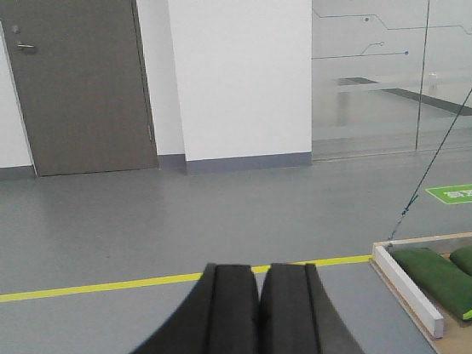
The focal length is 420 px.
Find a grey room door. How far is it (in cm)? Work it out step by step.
Pixel: (81, 85)
Edges: (17, 92), (145, 74)
Size in the image = √((145 - 17)² + (92 - 74)²) = 129 px
Actual size ≈ 90.3 cm
Distance = focal length × actual size / size in the image = 420 × 90.3 / 129 = 294.0 cm
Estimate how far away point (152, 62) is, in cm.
308.6
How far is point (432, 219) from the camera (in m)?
2.268
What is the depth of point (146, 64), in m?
3.084
